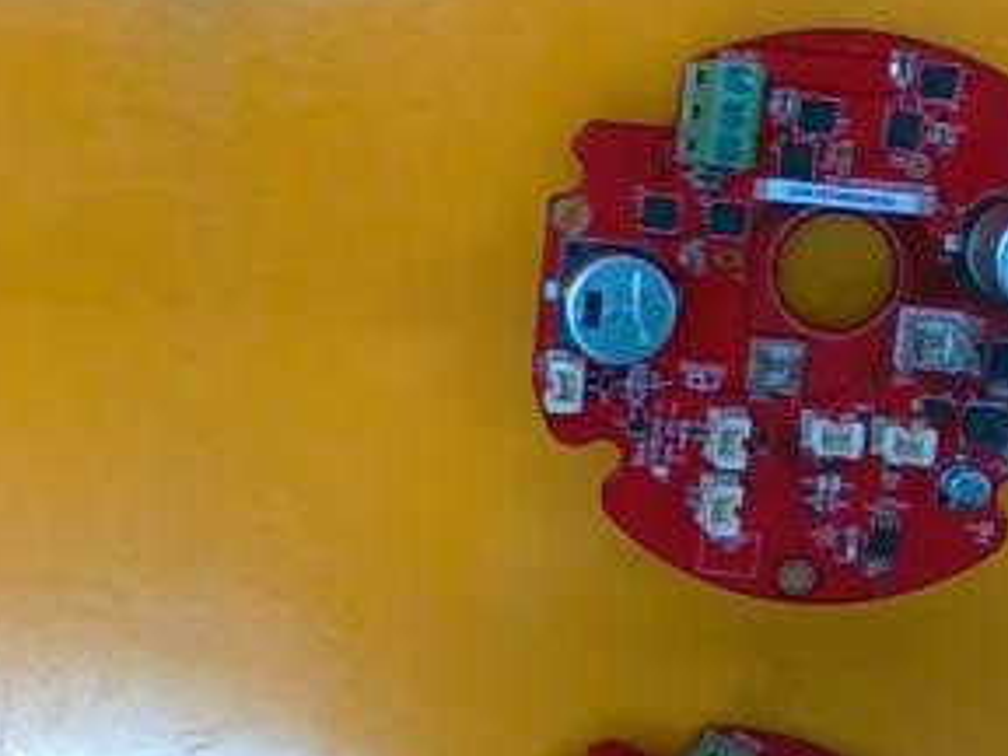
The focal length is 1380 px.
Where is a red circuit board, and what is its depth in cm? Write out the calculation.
Pixel: (922, 148)
Opposite edges: (794, 600), (865, 34)
Apparent span = sqrt((865 - 794)**2 + (600 - 34)**2) = 570 px
Real span ~ 9.1 cm
Distance from the camera = focal length * real span / apparent span = 1380 * 9.1 / 570 = 22.0 cm
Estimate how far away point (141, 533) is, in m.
0.245
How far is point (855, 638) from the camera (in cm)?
24.3
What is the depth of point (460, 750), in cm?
25.4
